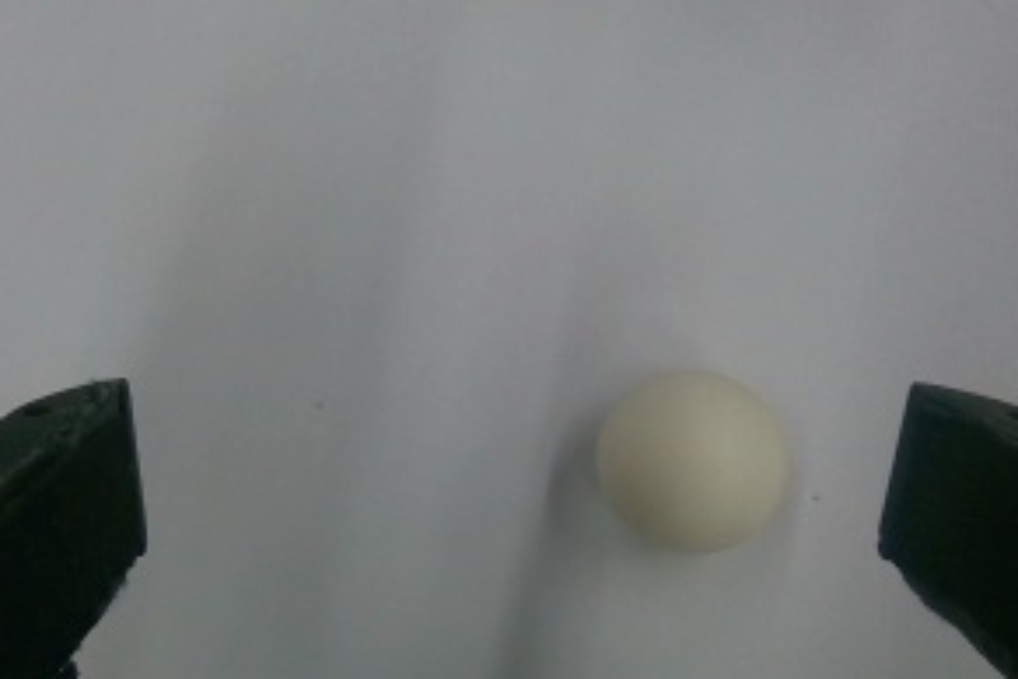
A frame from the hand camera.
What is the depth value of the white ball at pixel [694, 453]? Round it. 16 centimetres
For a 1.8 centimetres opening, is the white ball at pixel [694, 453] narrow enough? nope
